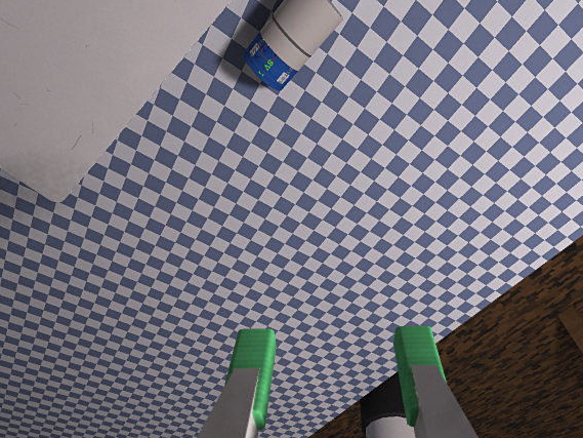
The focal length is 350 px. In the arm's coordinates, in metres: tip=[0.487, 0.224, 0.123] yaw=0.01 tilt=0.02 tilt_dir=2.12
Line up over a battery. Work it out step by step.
Battery: at (291, 37)
Going straight down, the gripper lands at: (334, 108)
Error right in the image ≈ -0.025 m
Error up in the image ≈ 0.052 m
Image right, in the arm's axes = (cos(yaw), sin(yaw)) = (cos(0.01), sin(0.01)) = (1.000, 0.010)
Image up, in the arm's axes = (-sin(yaw), cos(yaw)) = (-0.010, 1.000)
Move = error right × image right + error up × image up = -0.025 × (1.000, 0.010) + 0.052 × (-0.010, 1.000) = (-0.026, 0.052) m
Goal = tip + move = (0.487, 0.224) + (-0.026, 0.052) = (0.461, 0.276) m
Length of the move = √((-0.026)² + 0.052²) = 0.058 m
Already lined up (within 0.02 m)? 0.058 ≥ 0.02, so no
